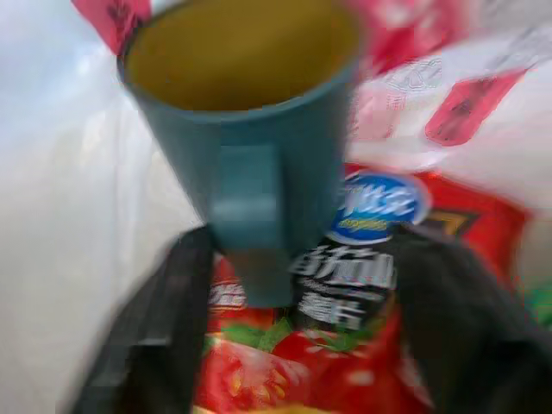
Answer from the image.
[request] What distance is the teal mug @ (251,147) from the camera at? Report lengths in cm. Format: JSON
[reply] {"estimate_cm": 8.6}
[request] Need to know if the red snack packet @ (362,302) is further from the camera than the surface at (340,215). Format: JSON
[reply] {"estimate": false}
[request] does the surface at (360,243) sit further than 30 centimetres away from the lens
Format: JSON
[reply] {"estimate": false}
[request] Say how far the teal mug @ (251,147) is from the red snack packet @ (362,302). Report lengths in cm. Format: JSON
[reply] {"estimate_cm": 6.6}
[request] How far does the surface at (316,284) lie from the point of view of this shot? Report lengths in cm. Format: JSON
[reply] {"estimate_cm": 12.3}
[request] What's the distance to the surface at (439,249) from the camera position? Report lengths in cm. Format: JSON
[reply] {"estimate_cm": 7.7}
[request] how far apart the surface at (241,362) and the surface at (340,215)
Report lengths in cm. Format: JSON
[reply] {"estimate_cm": 6.5}
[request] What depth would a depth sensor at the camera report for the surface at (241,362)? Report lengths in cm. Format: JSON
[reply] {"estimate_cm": 11.5}
